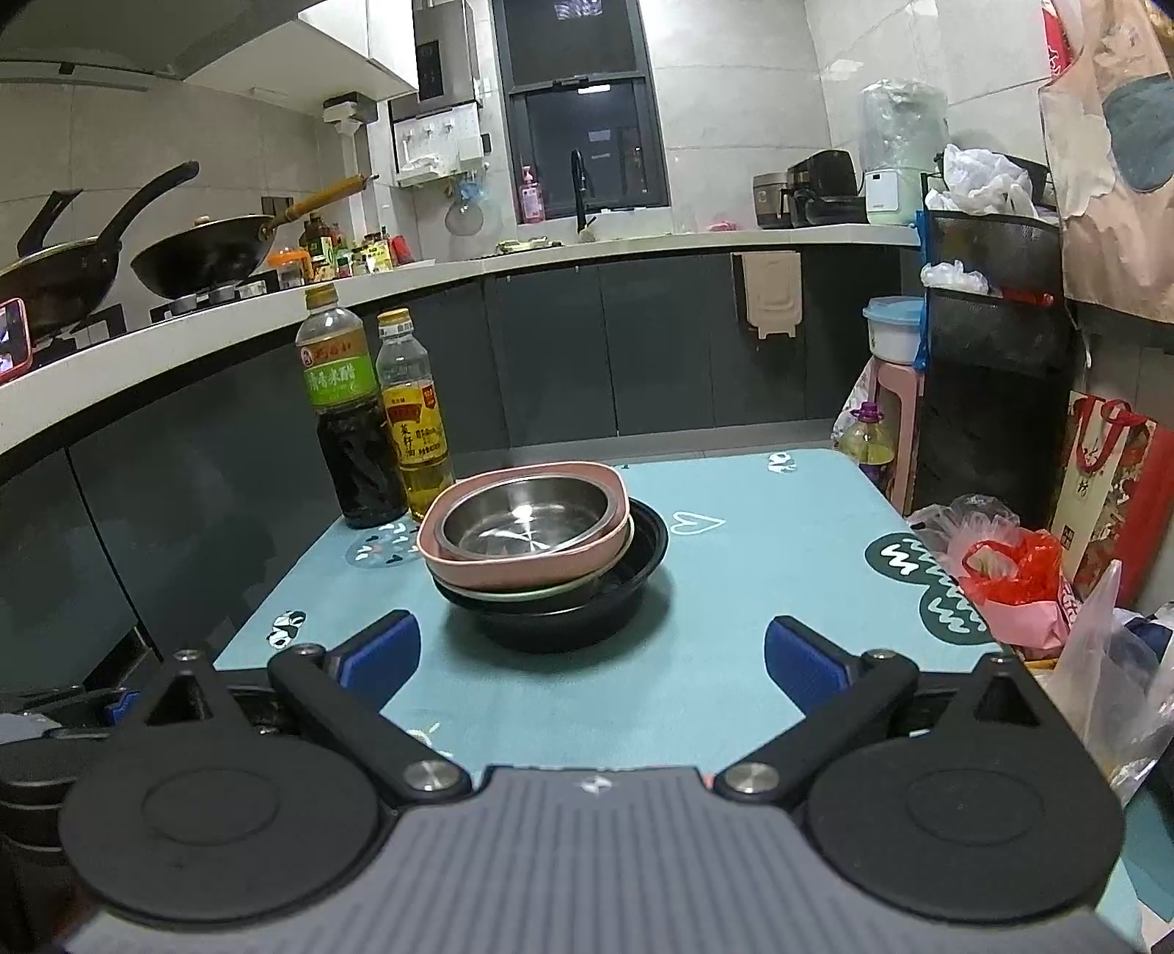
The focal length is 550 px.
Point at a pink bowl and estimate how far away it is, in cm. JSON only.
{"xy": [527, 571], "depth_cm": 30.9}
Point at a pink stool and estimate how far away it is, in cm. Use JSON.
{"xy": [899, 379], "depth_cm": 116.8}
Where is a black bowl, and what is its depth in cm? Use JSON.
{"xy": [532, 627], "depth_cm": 32.6}
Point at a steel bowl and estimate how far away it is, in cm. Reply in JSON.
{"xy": [536, 514], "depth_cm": 41.2}
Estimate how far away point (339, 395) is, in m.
0.492
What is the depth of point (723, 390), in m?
1.799
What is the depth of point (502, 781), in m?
0.056
